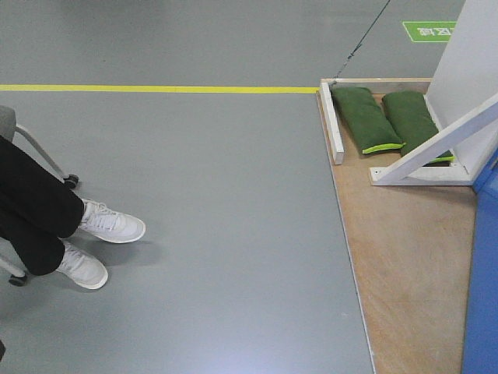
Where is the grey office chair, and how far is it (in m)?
(9, 129), 1.281 m
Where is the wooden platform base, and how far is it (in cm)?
(412, 243), 146.9 cm
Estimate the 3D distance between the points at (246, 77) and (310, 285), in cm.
129.6
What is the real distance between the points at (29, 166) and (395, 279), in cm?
124.6
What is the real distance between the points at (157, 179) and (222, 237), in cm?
42.9
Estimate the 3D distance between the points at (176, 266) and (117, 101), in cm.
107.9
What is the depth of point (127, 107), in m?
2.035
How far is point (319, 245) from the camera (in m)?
1.476
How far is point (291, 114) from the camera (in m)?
1.979
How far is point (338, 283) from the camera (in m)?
1.389
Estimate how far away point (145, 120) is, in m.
1.983
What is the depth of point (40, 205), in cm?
110.7
